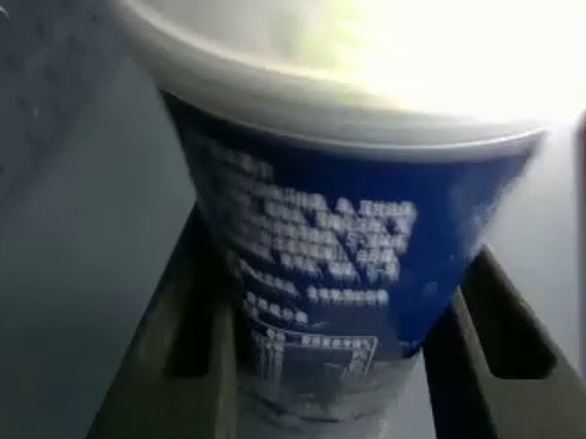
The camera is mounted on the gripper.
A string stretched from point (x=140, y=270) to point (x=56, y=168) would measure 8.4 cm.
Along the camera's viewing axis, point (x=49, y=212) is 30.3 cm out.
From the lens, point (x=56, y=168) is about 32.3 cm away.
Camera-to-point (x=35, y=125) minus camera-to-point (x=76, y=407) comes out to 7.2 cm.
